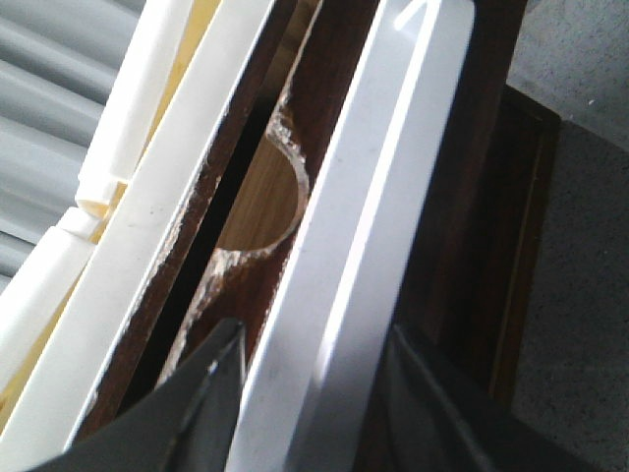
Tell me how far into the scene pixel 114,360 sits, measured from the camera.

roughly 22.0cm

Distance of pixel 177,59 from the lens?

roughly 26.9cm

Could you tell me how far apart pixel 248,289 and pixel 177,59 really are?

roughly 17.5cm

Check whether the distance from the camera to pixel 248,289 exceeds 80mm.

yes

